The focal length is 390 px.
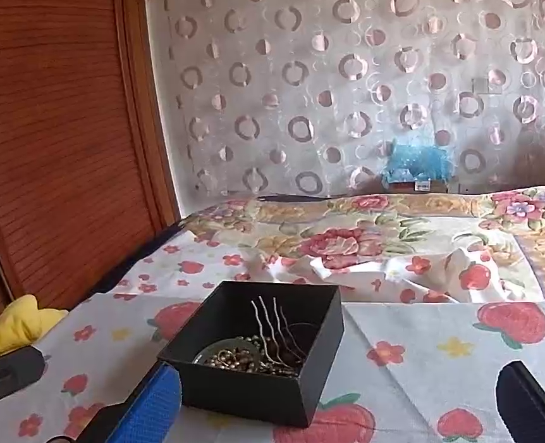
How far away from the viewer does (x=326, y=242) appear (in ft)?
4.029

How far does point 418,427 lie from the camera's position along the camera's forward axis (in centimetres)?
24.2

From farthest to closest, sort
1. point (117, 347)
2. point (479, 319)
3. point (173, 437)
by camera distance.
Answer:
point (117, 347)
point (479, 319)
point (173, 437)

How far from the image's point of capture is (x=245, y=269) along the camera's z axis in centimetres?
113.9

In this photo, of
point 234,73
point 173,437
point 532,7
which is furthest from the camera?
point 234,73

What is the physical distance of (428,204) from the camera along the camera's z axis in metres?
1.315

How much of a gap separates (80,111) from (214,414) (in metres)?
1.096

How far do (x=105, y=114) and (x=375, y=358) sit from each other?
47.25 inches

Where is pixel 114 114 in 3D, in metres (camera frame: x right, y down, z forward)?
(-0.558, -0.374, 1.242)

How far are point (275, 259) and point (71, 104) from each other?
78.9 cm

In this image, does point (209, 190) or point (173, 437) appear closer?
point (173, 437)

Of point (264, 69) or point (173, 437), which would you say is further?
point (264, 69)

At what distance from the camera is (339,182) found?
85.59 inches

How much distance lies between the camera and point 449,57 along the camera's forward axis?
5.722 ft

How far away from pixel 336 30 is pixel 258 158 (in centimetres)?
85.2

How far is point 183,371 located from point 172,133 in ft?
7.365

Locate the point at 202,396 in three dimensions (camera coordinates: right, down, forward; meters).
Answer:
(-0.062, 0.141, 0.294)

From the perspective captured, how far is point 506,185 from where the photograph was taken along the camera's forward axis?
1839 mm

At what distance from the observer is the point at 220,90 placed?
217.4 centimetres

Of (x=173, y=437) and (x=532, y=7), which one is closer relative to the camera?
(x=173, y=437)

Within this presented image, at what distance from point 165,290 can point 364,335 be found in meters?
0.730

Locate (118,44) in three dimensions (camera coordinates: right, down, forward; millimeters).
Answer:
(-573, -635, 1225)

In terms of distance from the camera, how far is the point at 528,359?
10.63 inches
